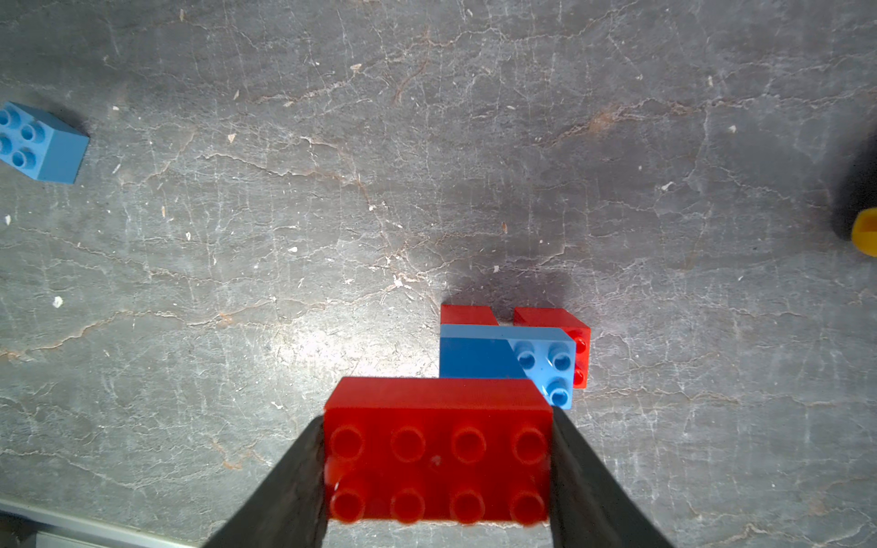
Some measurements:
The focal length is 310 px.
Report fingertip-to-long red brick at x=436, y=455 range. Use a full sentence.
The fingertips are 0.8 cm from the long red brick at x=436, y=455.
